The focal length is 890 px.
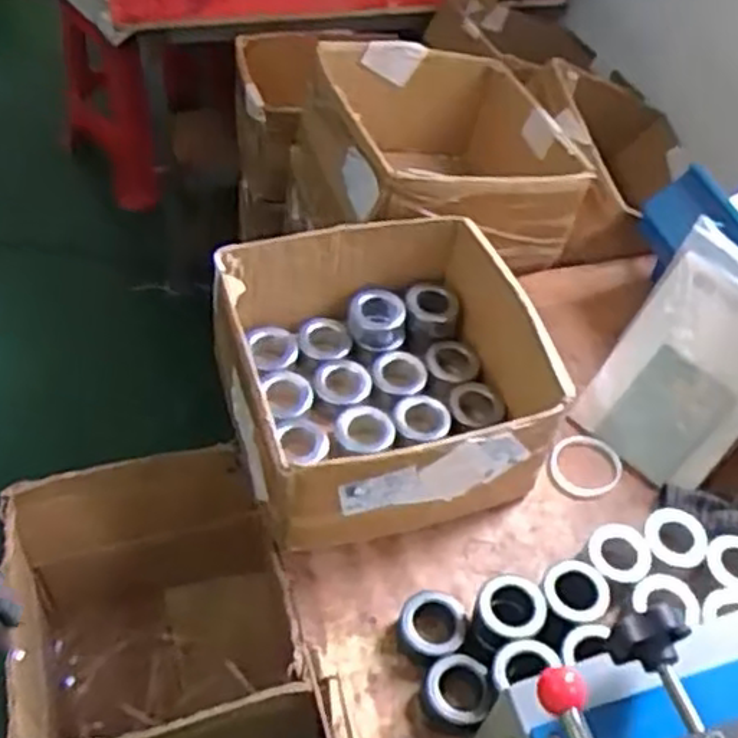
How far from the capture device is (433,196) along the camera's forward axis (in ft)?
3.546

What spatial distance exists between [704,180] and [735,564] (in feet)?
1.556

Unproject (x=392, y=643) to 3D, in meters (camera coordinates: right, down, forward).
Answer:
(0.024, 0.281, 0.908)

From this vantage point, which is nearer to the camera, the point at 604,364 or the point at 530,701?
the point at 530,701

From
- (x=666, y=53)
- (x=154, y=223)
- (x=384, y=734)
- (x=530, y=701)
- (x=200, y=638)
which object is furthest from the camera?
(x=154, y=223)

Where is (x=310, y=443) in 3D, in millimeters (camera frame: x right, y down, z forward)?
(-67, 85, 1011)

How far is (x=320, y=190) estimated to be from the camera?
1234 millimetres

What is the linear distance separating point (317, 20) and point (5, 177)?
0.955 m

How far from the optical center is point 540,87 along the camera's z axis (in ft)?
4.478

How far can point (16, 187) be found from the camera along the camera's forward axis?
2128 millimetres

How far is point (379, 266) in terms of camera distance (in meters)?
1.083

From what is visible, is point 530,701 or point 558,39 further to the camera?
point 558,39

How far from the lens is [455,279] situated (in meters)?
1.087

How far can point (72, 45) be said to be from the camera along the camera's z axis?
7.172 feet

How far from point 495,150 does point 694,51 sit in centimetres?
42.7

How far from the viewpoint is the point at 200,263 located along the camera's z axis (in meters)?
2.016

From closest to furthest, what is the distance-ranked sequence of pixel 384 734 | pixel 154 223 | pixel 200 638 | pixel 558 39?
pixel 384 734 < pixel 200 638 < pixel 558 39 < pixel 154 223

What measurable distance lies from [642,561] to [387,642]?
0.945 ft

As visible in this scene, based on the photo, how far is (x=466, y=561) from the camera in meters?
0.973

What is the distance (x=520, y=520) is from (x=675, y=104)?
2.882 feet

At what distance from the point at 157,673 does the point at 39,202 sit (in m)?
1.349

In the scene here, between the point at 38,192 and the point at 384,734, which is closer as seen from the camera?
the point at 384,734

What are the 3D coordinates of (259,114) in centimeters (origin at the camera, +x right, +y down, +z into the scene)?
(-16.9, -39.3, 138.6)
